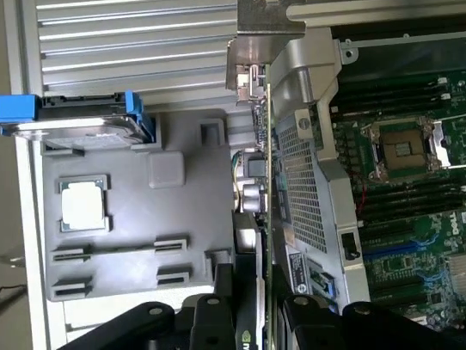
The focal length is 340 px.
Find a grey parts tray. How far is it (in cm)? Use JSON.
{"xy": [143, 224], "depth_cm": 39.3}
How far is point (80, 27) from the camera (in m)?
0.417
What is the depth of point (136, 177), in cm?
39.8
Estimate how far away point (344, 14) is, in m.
0.452
